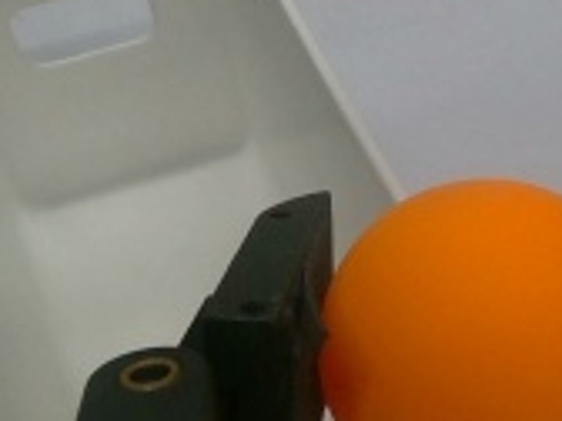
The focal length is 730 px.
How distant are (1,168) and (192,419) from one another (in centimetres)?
21.0

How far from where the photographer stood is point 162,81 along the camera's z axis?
0.853ft

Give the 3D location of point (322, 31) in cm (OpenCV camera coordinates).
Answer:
(2.0, -8.1, 33.6)

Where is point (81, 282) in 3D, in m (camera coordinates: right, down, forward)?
(-0.067, 0.025, 0.263)

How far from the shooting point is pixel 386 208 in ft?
0.53

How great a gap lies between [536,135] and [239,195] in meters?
0.12

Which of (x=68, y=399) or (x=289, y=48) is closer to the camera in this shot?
(x=289, y=48)

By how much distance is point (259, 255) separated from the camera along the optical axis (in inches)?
3.60

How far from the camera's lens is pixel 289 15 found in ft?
0.62

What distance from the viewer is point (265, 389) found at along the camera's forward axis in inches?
3.07

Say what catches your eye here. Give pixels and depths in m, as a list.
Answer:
- orange ball [490, 345]: 0.076 m

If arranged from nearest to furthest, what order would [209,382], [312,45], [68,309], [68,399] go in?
[209,382]
[312,45]
[68,399]
[68,309]

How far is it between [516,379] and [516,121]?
0.24 m

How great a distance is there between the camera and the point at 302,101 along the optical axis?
0.662ft

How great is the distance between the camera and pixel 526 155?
28.4 centimetres

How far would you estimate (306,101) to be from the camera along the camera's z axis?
7.83 inches

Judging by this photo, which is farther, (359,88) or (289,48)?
(359,88)

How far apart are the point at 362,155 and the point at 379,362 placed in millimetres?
89
